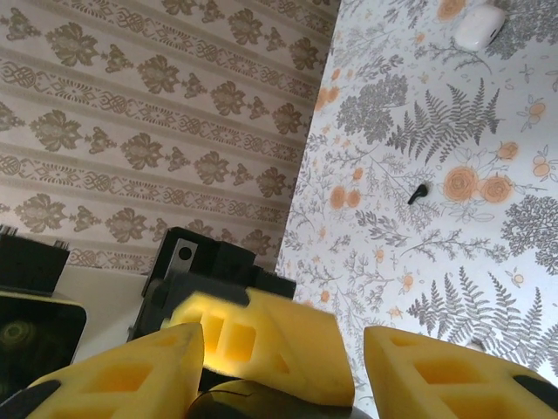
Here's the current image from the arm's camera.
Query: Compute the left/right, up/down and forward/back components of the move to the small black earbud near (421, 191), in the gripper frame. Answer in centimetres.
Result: right: 17.2 / down: 8.4 / forward: 31.4
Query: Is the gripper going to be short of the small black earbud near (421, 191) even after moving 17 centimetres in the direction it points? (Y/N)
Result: Y
